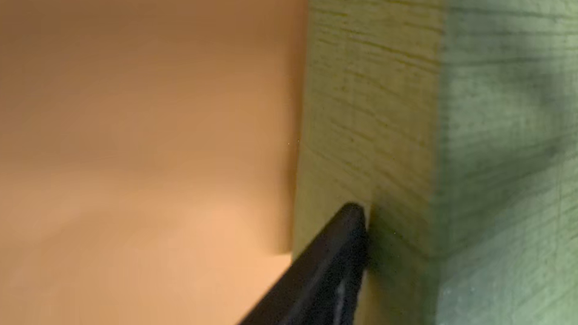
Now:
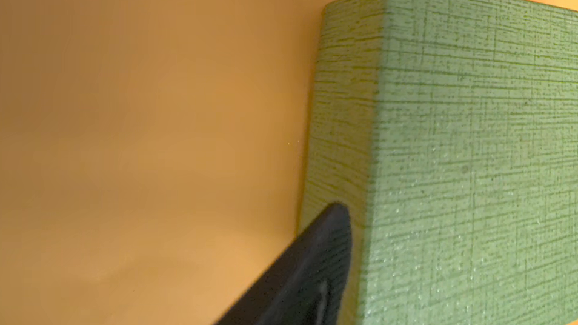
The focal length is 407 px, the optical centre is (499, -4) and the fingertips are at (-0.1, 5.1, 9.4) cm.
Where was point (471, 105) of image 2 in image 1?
[562, 60]
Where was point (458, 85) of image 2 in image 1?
[550, 33]
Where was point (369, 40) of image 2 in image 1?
out of view
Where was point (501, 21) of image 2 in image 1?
out of view
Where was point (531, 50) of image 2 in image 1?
out of view
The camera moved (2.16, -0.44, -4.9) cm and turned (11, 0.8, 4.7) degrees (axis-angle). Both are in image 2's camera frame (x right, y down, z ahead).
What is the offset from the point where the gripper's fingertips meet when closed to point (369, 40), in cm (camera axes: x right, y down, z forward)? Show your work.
In image 1: out of view, so can't triangulate
Depth ≈ 14.5 cm
Right of the camera ≈ -4.6 cm
Down from the camera ≈ 1.4 cm
Offset = (right, down, depth) − fingertips = (-4.6, 1.4, 14.5) − (-0.1, 5.1, 9.4) = (-4.5, -3.7, 5.1) cm
Between the fingers? no
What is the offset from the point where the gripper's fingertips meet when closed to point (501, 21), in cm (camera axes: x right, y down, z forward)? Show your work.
In image 1: out of view, so can't triangulate
Depth ≈ 16.7 cm
Right of the camera = (x − centre x) × depth / focal length = (501 − 499) × 16.7 / 407 = 0.1 cm
Down from the camera = (y − centre y) × depth / focal length = (21 − (-4)) × 16.7 / 407 = 1.0 cm
Offset = (right, down, depth) − fingertips = (0.1, 1.0, 16.7) − (-0.1, 5.1, 9.4) = (0.2, -4.1, 7.3) cm
Between the fingers? no
